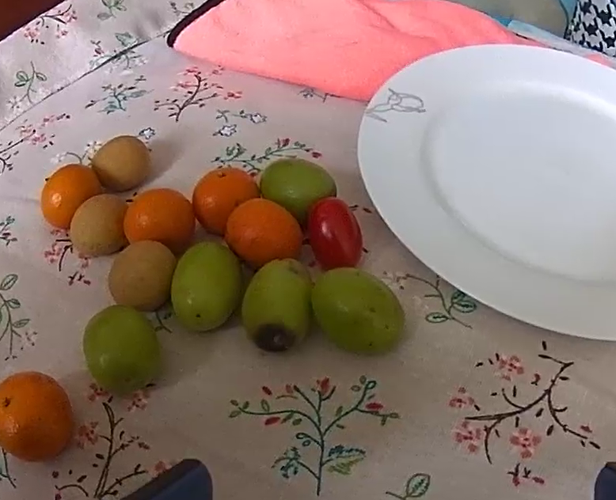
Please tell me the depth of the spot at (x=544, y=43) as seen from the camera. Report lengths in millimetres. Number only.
375
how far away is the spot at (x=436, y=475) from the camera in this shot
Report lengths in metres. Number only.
0.188
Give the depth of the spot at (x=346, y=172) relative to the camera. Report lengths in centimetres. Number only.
29.3
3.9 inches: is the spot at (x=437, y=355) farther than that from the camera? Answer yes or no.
yes
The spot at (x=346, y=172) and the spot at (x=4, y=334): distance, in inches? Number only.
7.1
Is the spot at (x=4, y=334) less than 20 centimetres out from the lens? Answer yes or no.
no
